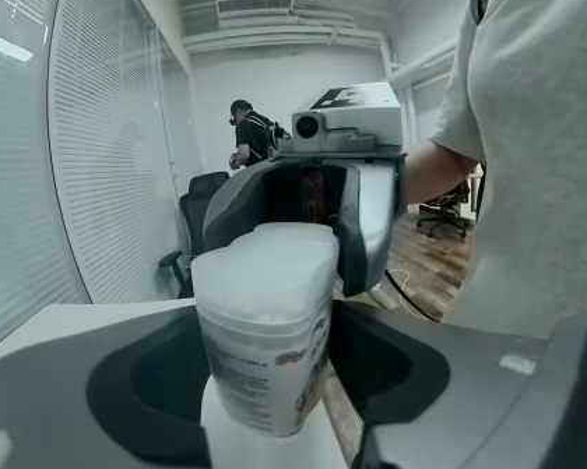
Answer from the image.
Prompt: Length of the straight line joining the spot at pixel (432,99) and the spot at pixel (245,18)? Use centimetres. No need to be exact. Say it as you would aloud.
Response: Two hundred sixty-six centimetres

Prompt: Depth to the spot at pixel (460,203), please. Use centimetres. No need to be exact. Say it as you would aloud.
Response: Two hundred twenty-one centimetres

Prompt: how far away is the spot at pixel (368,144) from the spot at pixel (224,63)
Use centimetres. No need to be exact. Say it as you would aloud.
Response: Three hundred nineteen centimetres

